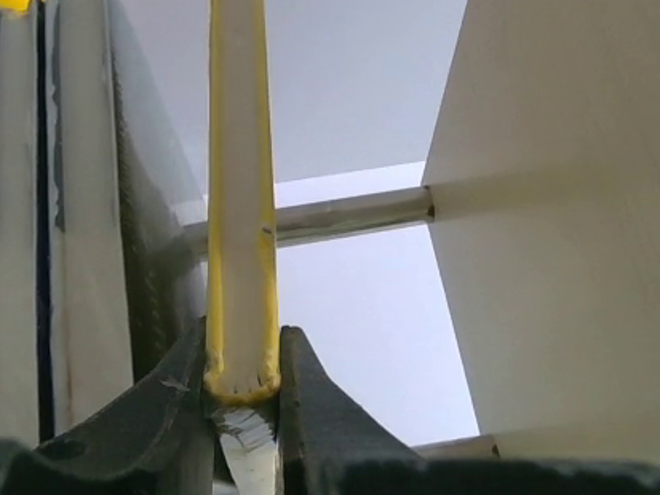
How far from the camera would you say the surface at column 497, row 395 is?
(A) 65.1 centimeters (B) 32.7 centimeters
B
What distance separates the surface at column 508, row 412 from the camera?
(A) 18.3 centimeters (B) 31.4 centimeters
B
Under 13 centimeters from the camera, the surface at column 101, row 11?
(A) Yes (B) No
B
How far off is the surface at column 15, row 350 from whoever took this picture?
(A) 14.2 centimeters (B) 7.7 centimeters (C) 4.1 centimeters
A
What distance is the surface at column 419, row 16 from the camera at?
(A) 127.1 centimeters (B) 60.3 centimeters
B
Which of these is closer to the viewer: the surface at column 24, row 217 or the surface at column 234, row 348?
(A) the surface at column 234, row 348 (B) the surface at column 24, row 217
A
